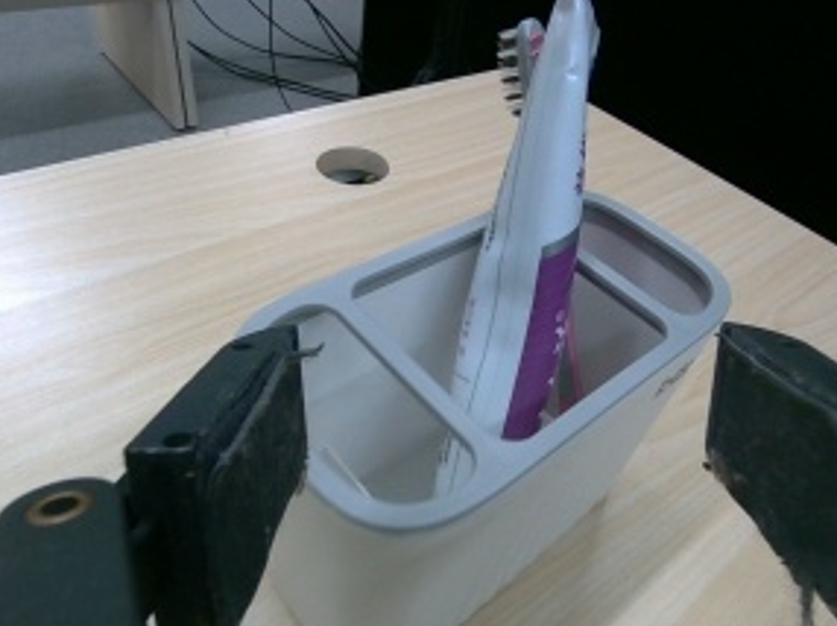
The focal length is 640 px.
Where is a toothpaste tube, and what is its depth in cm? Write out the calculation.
Pixel: (507, 352)
Opposite edges: (498, 196), (581, 214)
Size in pixels = sqrt((581 - 498)^2 + (214 - 196)^2) = 85 px
Actual size: about 2.5 cm
Distance from the camera = focal length * actual size / size in pixels = 640 * 2.5 / 85 = 18.8 cm
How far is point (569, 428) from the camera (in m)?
0.152
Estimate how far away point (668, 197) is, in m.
0.470
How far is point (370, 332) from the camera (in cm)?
16.5
